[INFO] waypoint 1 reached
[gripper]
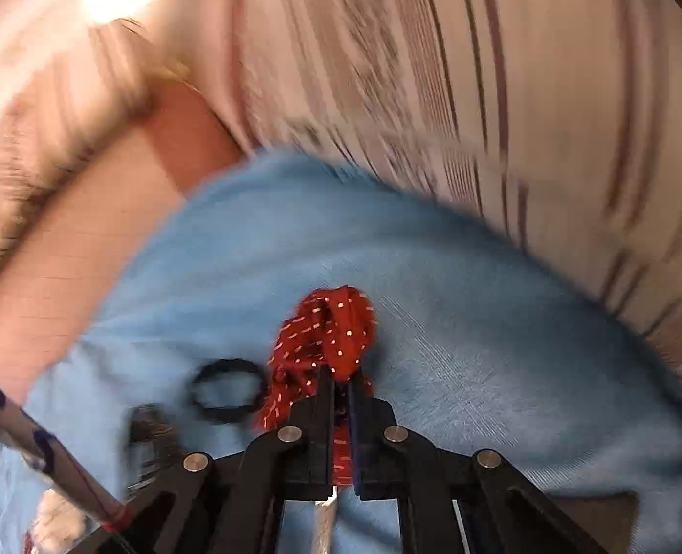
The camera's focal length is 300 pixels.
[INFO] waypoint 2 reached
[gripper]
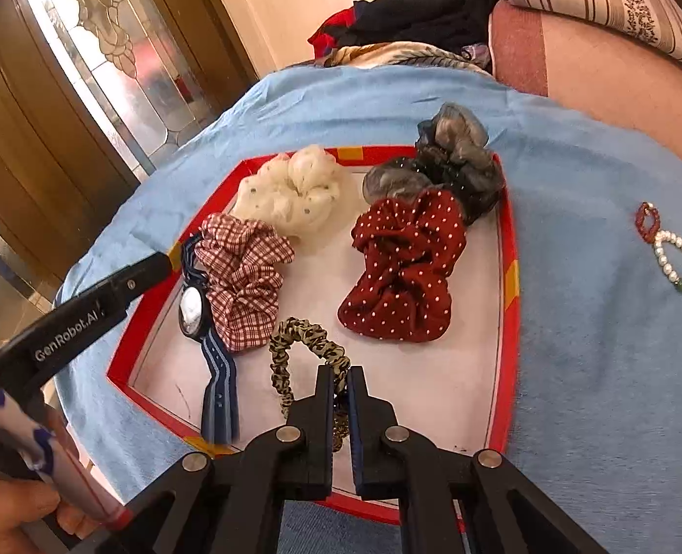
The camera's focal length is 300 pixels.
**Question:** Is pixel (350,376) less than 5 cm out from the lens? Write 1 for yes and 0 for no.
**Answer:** 0

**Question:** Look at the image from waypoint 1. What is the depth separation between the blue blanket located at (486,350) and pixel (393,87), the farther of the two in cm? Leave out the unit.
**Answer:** 2.8

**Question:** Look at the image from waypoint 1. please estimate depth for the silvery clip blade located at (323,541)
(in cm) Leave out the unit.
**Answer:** 11.1

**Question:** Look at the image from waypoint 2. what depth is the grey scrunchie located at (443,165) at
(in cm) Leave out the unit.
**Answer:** 19.5

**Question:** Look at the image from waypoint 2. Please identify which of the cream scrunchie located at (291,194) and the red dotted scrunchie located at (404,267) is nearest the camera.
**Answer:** red dotted scrunchie

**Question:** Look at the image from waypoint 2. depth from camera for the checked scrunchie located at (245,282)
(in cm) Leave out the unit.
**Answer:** 18.4

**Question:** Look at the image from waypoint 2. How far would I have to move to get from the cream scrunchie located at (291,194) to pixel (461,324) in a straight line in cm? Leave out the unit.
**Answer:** 15.9

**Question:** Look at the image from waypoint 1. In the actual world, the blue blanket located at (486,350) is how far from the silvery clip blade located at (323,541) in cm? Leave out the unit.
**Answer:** 13.5

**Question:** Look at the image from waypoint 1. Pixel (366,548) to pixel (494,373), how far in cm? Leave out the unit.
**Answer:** 11.4

